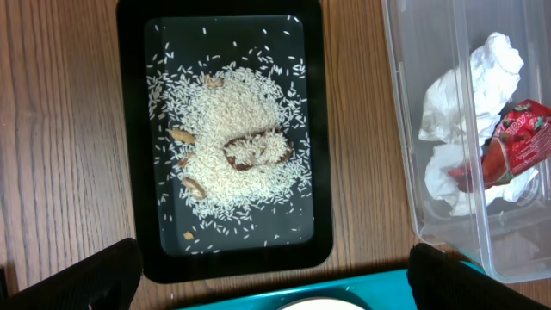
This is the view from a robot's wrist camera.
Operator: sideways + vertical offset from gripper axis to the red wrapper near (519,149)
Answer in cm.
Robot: right by 26.5 and down by 5.4
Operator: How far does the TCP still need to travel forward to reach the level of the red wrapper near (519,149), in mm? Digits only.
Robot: 204
